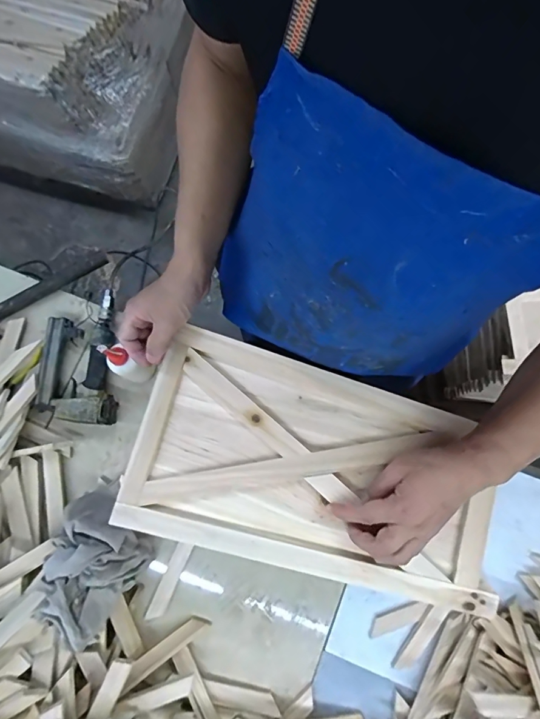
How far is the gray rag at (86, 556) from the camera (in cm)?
61.2
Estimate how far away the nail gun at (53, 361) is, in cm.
70.7
